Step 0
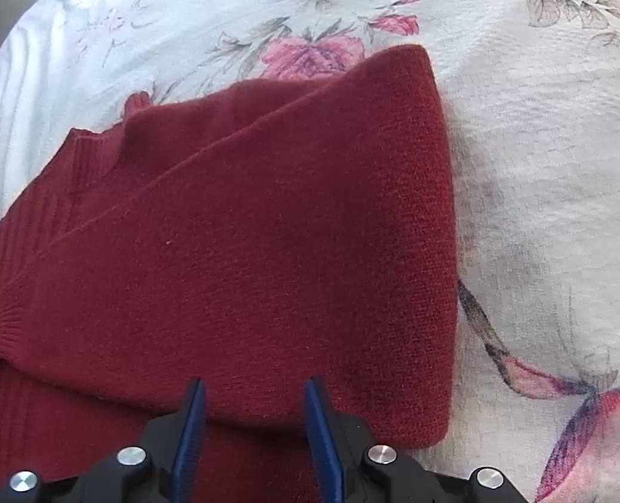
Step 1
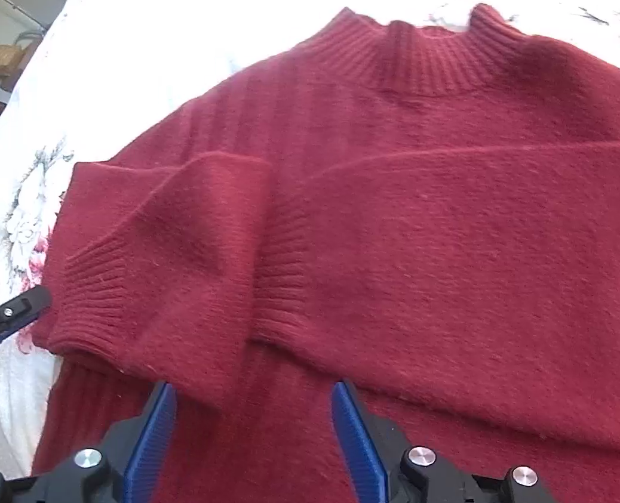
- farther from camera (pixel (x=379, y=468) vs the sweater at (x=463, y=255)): sweater at (x=463, y=255)
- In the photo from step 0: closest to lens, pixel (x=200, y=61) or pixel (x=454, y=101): pixel (x=454, y=101)
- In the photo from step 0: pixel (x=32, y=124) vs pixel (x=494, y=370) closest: pixel (x=494, y=370)
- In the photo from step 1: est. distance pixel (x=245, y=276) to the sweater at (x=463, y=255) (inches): 4.1
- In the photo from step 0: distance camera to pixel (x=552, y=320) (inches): 4.6
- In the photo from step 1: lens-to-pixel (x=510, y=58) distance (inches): 6.5
